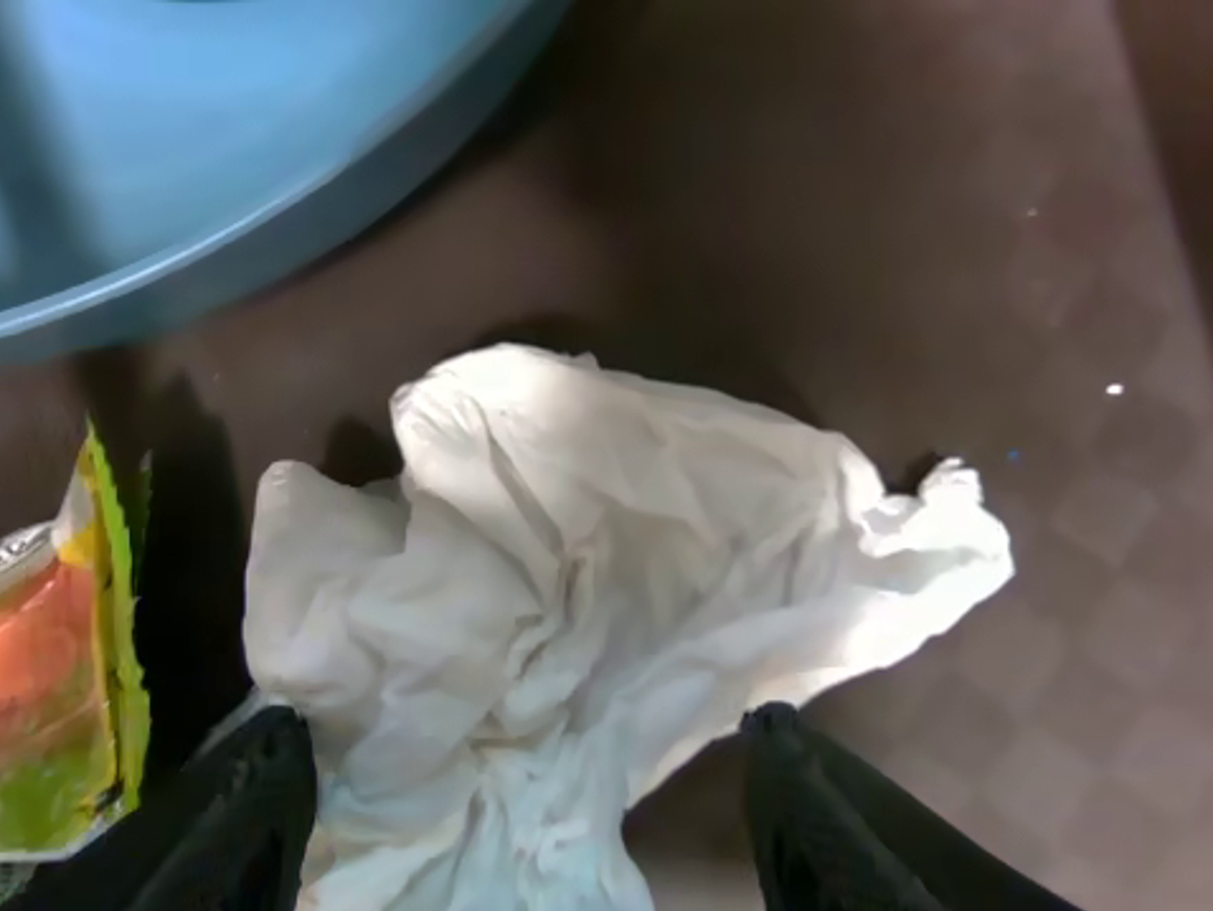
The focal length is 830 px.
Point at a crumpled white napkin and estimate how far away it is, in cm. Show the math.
Pixel: (587, 597)
Endpoints: (244, 629), (945, 629)
Apparent size = 945 − 244 = 701 px
Actual size ≈ 9.0 cm
Distance from the camera = focal length × actual size / apparent size = 830 × 9.0 / 701 = 10.7 cm
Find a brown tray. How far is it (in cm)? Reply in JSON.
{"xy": [1122, 381], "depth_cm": 11.9}
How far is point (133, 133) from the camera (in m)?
0.135
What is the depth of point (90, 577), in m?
0.114
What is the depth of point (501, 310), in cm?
12.8
